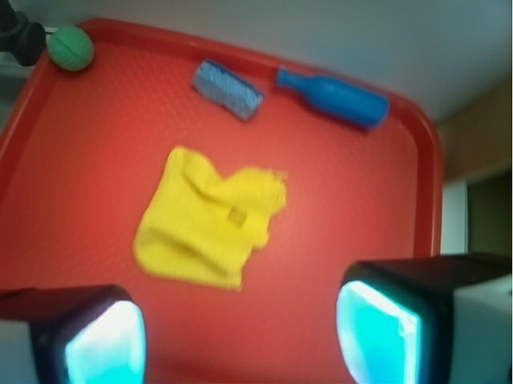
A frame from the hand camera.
- Report the longest visible dimension of the blue sponge. No need to be exact.
- 3 inches.
- Quick check: the blue sponge wider than 3 inches?
- No.
- What is the depth value of the blue sponge? No need to be exact.
- 10 inches.
